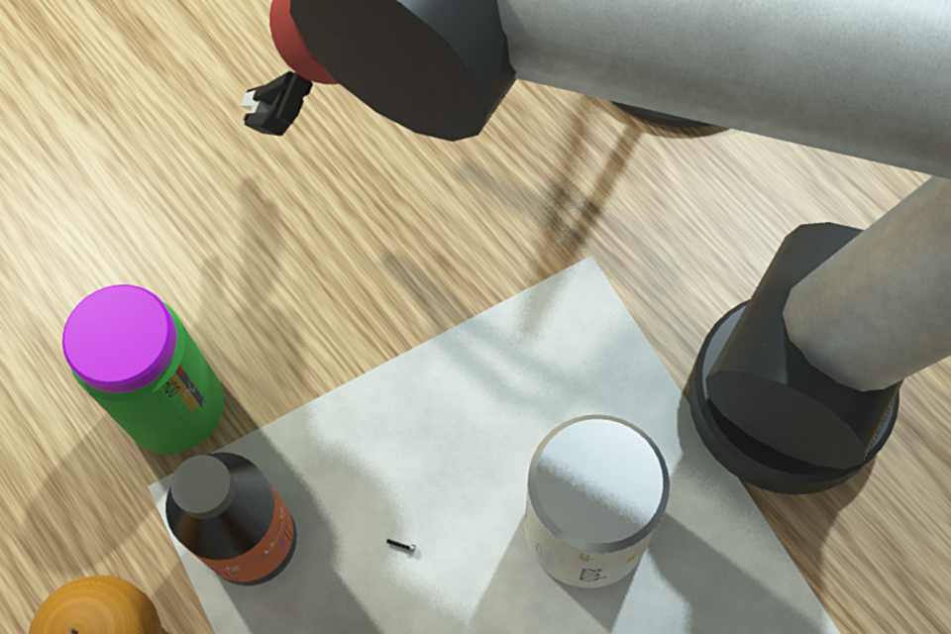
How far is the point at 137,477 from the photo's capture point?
75.3 centimetres

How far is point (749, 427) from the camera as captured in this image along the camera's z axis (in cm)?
69.1

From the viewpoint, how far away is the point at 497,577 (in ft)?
2.372

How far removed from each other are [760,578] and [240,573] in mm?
303

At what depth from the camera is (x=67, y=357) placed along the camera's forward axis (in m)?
0.648

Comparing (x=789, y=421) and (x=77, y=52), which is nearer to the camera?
(x=789, y=421)

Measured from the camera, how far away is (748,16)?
42.0cm

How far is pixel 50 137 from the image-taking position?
0.848 m

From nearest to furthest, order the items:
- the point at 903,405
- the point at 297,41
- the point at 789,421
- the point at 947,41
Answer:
the point at 947,41, the point at 297,41, the point at 789,421, the point at 903,405

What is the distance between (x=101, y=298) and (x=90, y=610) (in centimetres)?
16.9

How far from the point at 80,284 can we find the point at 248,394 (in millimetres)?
140

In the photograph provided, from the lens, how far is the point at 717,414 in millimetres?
722

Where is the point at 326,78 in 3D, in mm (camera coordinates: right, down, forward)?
(-76, -122, 622)

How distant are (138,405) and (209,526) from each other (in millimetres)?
86

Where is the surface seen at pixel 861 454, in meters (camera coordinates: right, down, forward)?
(0.202, 0.072, 0.638)

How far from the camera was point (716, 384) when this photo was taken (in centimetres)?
66.5

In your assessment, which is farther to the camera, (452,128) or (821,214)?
(821,214)
